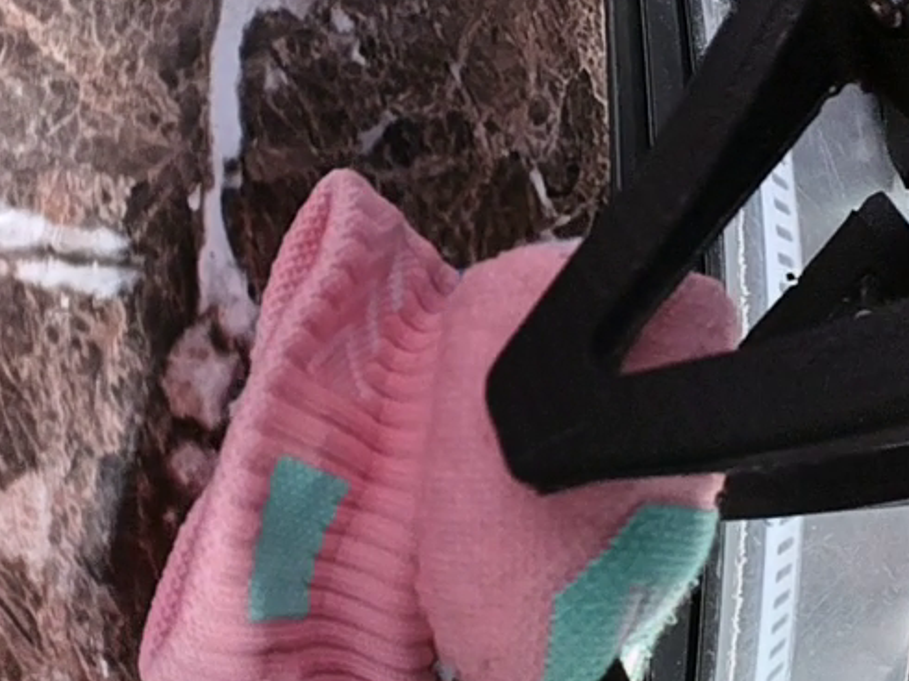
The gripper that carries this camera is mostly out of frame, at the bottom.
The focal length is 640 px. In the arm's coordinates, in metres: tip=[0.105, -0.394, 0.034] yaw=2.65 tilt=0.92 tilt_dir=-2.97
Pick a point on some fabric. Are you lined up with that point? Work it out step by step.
Fabric: pixel (361, 554)
Going straight down, the gripper lands at: (437, 621)
Offset right in the picture ≈ -0.022 m
Offset up in the picture ≈ 0.020 m
Picture right, in the arm's axes = (cos(yaw), sin(yaw)) = (cos(2.65), sin(2.65)) = (-0.882, 0.472)
Picture up, in the arm's axes = (-sin(yaw), cos(yaw)) = (-0.472, -0.882)
Move = offset right * picture right + offset up * picture up = -0.022 * (-0.882, 0.472) + 0.020 * (-0.472, -0.882) = (0.010, -0.028) m
Goal = tip + move = (0.105, -0.394) + (0.010, -0.028) = (0.115, -0.422) m
Distance to move = sqrt(0.010^2 + (-0.028)^2) = 0.030 m
Lined up (within 0.02 m)? 0.030 >= 0.02, so no
